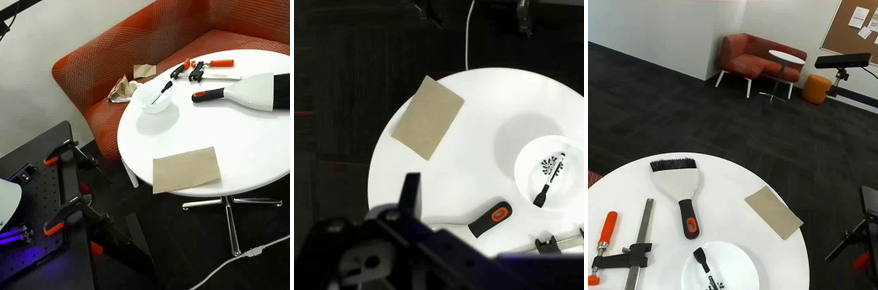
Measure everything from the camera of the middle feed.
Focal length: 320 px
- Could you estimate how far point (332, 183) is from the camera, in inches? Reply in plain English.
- The range from the camera to point (332, 183) is 62.2 in.
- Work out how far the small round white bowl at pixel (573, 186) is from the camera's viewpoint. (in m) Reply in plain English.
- From where the picture was taken, the small round white bowl at pixel (573, 186) is about 0.646 m away.
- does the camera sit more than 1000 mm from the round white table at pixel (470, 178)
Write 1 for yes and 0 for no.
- 0
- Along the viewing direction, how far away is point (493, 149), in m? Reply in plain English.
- The z-distance from the camera to point (493, 149) is 0.684 m.
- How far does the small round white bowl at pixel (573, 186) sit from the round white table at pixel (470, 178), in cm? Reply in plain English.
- Measured point to point, the round white table at pixel (470, 178) and the small round white bowl at pixel (573, 186) are 21.6 cm apart.
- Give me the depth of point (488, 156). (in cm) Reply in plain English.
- The distance from the camera to point (488, 156) is 68.9 cm.
